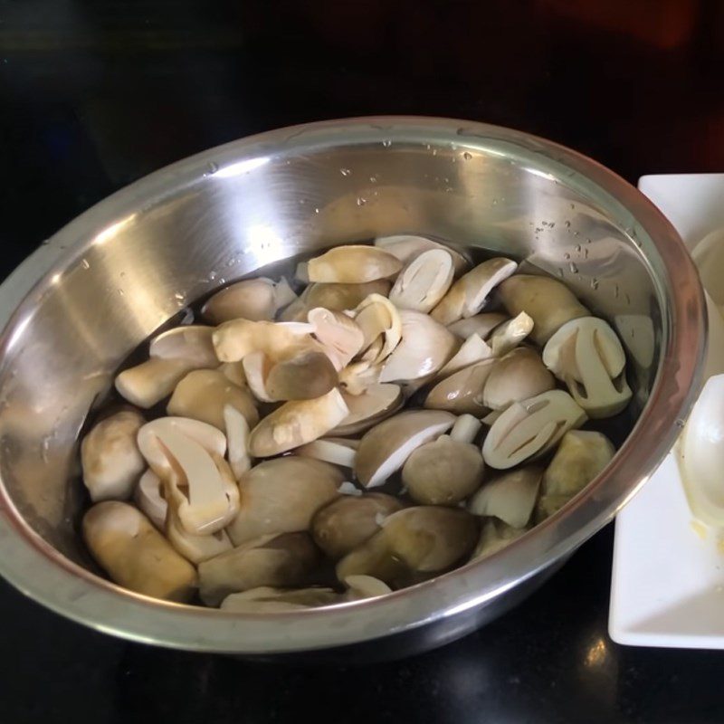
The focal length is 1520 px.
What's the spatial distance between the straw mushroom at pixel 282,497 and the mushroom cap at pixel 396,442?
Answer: 45 mm
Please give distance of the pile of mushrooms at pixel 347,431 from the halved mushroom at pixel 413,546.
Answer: 73 mm
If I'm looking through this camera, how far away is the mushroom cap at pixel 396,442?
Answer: 533 mm
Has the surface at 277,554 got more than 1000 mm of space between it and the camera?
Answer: no
